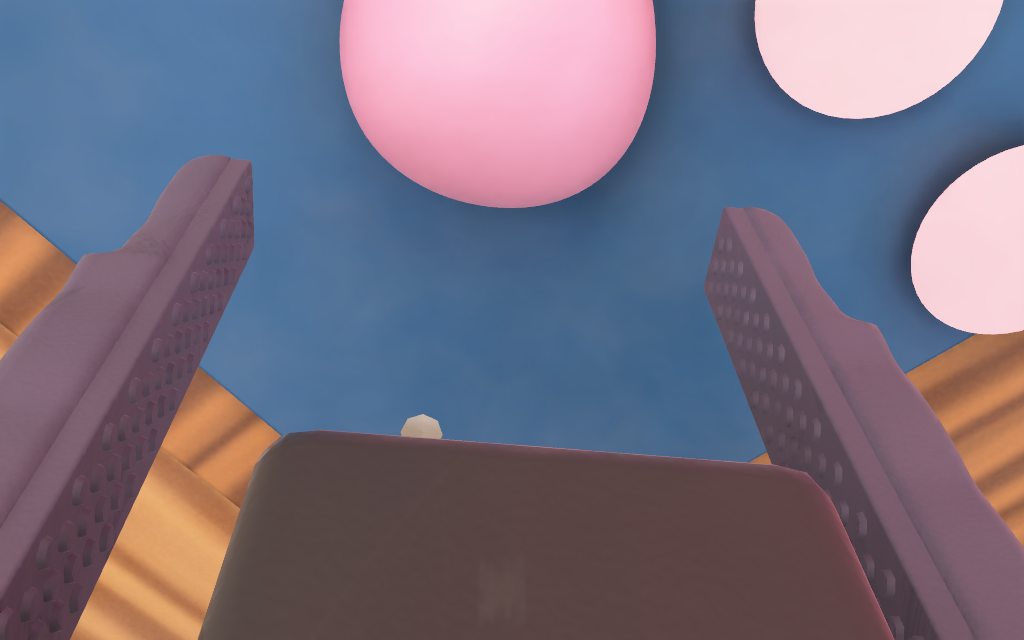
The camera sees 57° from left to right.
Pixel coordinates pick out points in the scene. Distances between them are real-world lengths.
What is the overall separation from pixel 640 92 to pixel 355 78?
0.066m

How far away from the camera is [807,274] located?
0.147 metres

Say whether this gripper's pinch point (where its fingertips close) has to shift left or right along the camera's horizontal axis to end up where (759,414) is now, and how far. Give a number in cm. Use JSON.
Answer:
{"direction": "right", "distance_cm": 4.0}

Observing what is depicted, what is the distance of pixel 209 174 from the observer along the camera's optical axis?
0.496ft

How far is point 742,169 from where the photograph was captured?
0.267 metres

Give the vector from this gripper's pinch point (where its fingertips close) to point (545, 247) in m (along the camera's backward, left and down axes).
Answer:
(-0.112, -0.014, -0.005)

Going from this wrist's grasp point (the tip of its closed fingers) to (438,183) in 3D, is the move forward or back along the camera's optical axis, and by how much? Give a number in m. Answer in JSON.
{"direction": "forward", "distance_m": 0.063}

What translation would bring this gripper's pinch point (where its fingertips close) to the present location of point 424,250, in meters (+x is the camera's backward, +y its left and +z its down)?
(-0.112, 0.021, -0.004)

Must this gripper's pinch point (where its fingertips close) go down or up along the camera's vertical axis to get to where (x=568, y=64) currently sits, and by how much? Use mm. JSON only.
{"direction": "up", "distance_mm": 39}

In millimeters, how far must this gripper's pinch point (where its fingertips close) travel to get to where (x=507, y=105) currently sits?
51

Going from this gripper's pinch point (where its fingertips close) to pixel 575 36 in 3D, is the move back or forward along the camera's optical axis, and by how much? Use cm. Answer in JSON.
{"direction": "forward", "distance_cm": 3.8}

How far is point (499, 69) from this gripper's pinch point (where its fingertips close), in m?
0.053

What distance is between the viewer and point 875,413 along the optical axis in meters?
0.114

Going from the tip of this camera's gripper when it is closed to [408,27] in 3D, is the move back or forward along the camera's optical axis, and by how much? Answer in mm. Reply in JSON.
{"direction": "forward", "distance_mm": 39}

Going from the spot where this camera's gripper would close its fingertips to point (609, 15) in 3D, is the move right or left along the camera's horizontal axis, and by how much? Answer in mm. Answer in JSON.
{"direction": "right", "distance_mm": 26}

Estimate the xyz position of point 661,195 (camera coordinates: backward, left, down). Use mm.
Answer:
(-271, -43, -36)

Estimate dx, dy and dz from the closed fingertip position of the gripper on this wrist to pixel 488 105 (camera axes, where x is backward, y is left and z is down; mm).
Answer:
(-41, 1, -31)

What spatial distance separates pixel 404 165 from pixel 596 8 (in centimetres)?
5.8

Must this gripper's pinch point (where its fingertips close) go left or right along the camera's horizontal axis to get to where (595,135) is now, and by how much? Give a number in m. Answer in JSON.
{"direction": "right", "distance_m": 0.024}

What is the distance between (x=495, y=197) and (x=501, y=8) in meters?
0.047
